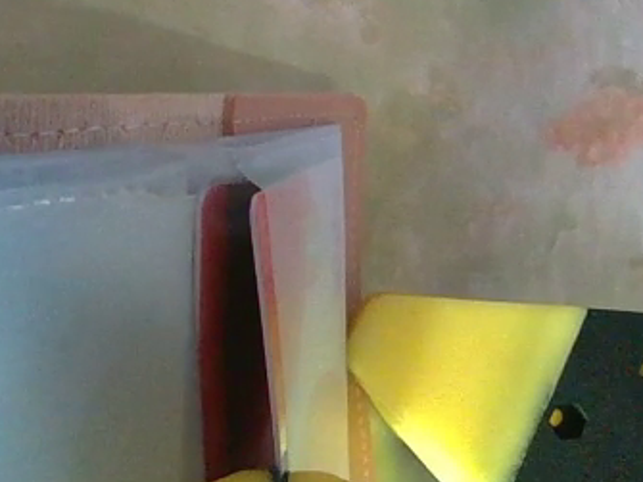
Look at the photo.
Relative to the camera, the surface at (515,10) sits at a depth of 224mm.
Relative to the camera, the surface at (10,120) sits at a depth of 99mm.
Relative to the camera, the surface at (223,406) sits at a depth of 122mm.
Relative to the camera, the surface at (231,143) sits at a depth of 124mm.
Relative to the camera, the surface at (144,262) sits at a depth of 109mm.
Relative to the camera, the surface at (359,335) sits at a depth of 146mm.
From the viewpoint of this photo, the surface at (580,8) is 266mm away.
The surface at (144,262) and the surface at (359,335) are 52mm apart.
